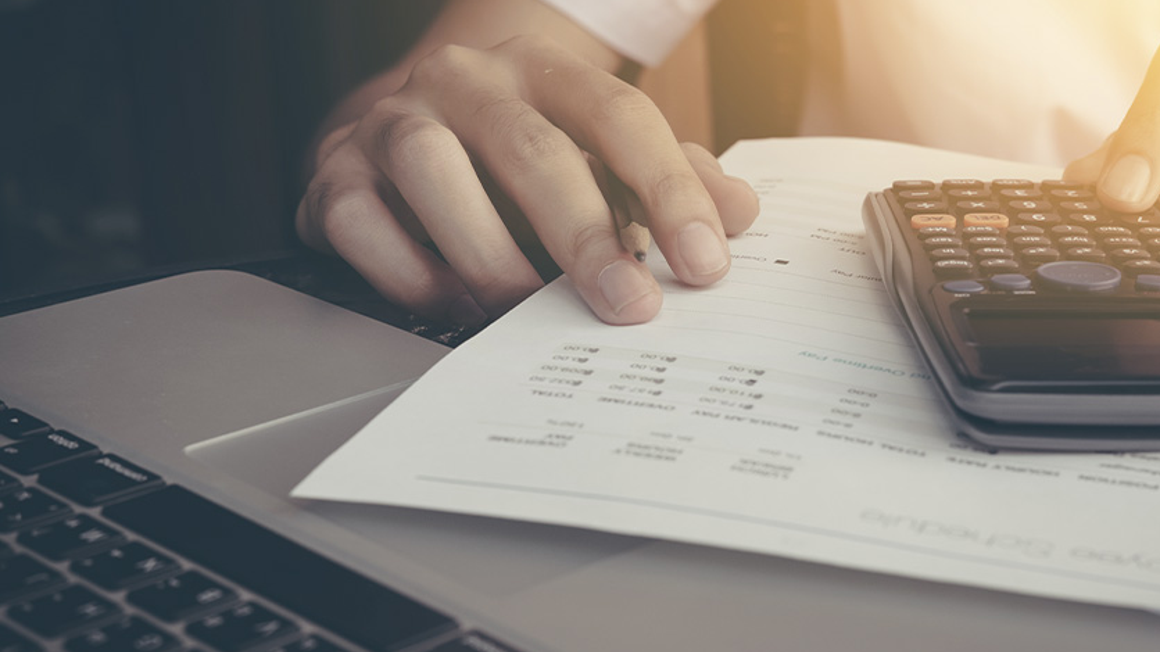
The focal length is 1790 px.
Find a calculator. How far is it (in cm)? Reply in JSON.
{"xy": [1080, 321], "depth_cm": 42.7}
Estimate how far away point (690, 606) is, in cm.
35.2
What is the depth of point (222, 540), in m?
0.37
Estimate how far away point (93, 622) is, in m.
0.34
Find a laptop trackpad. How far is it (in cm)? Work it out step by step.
Position in the image: (405, 527)
Endpoints: (193, 444), (643, 544)
Apparent size = √((643 − 193)² + (544 − 444)²) = 461 px
Physical size ≈ 9.7 cm
Depth = focal length × physical size / apparent size = 1790 × 9.7 / 461 = 37.7 cm
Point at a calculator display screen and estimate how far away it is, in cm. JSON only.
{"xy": [1113, 344], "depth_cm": 41.2}
